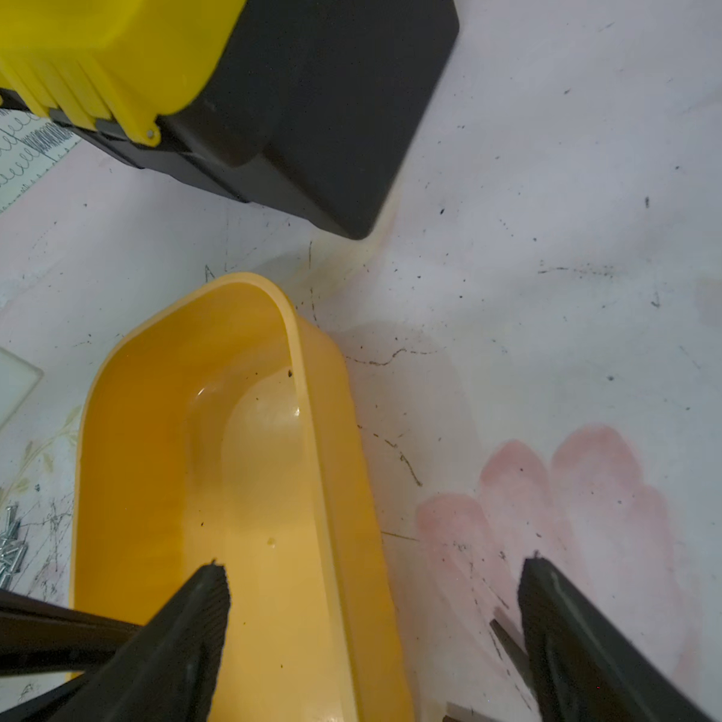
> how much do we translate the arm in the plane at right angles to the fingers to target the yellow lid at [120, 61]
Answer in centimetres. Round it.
Left by 8 centimetres / up by 11 centimetres
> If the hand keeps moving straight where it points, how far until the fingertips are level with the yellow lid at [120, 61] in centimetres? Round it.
Roughly 8 centimetres
